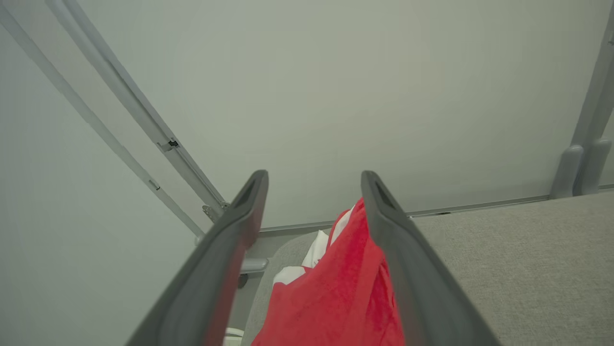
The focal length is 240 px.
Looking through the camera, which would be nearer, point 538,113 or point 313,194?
point 538,113

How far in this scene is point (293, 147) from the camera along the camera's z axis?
612 mm

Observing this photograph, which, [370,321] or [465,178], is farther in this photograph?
[465,178]

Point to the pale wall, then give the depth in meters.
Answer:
(336, 95), 0.512 meters

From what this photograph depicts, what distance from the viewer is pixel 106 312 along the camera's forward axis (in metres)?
0.424

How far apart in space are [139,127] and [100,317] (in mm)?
427

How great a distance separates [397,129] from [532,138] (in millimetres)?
293

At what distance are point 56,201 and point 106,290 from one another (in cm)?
19.2

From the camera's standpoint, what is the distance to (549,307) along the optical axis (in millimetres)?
224

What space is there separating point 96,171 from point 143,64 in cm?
25.8

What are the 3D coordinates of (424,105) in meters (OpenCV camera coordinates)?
(0.250, -0.126, 0.495)

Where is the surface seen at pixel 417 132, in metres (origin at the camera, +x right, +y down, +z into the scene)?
(0.253, -0.074, 0.535)

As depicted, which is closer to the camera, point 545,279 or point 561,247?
point 545,279

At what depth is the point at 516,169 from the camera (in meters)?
0.548

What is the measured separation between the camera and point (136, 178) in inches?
21.70

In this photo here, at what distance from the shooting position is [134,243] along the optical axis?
511mm

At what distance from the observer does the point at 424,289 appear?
5.8 cm

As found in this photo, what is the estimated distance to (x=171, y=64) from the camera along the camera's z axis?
520 mm
